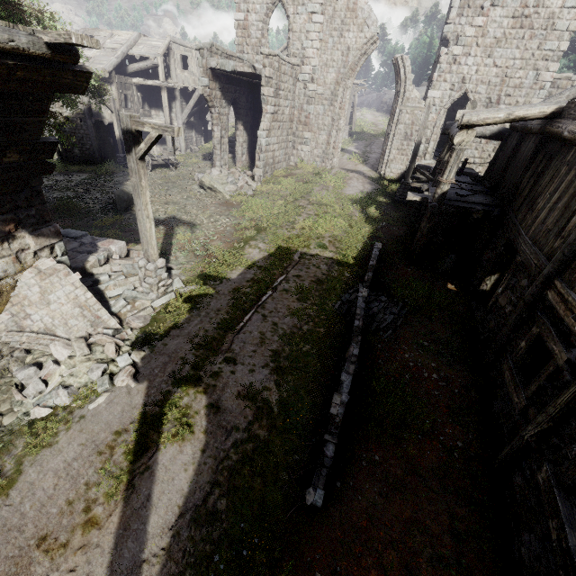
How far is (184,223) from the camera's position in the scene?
1298cm

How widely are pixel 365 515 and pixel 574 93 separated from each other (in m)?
15.4

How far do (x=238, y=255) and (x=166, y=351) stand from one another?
4999 millimetres

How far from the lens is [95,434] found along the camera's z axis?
5.24 metres

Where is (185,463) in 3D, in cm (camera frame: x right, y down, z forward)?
(-176, 302, 497)

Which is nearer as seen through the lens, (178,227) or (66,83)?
(66,83)

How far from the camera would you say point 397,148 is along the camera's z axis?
19.6 meters

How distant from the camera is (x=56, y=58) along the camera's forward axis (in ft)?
13.9

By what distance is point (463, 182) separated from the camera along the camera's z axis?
42.9ft

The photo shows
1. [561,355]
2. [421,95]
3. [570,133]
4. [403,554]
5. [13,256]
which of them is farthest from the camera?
[421,95]

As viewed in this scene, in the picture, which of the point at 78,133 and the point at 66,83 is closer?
the point at 66,83

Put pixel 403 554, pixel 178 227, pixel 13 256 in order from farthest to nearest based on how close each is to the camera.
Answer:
pixel 178 227
pixel 13 256
pixel 403 554

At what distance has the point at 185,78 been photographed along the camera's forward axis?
24.1 meters

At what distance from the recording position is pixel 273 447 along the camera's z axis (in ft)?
17.6

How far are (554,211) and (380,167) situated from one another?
15655 mm

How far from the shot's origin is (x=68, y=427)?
5.30m

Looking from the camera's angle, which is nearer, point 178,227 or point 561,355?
point 561,355

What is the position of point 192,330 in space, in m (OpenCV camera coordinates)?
(-2.51, 1.12, 7.54)

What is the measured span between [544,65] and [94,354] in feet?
80.2

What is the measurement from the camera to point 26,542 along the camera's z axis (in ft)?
13.2

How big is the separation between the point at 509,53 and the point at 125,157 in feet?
83.2

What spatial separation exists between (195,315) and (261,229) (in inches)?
243

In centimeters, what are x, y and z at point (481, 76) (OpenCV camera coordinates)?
(1111, -1215, 1658)
